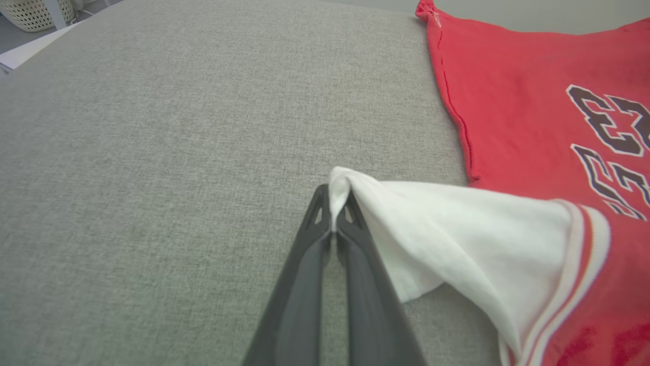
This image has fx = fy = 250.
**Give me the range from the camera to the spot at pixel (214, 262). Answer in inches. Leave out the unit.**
4.1

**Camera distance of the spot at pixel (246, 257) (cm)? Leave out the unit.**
10.7

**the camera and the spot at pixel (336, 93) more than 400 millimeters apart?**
No.

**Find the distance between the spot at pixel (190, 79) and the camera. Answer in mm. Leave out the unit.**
169

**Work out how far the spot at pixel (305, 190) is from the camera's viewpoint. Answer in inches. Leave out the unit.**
5.0

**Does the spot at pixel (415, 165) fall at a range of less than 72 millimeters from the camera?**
No.

